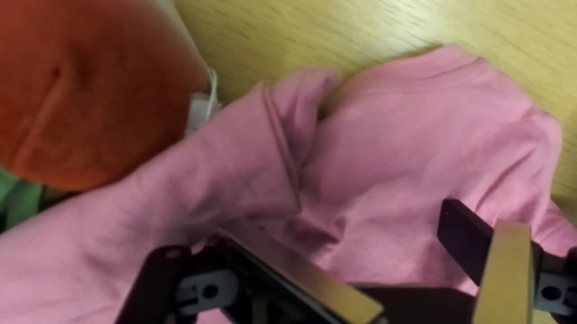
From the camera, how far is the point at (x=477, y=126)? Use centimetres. ~15.3 centimetres
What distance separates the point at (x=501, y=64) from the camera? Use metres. ~0.160 metres
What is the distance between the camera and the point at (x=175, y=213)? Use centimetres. ~12.5 centimetres
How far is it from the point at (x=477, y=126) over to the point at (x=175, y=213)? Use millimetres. ~138 millimetres
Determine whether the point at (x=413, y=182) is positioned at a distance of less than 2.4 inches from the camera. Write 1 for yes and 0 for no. 0
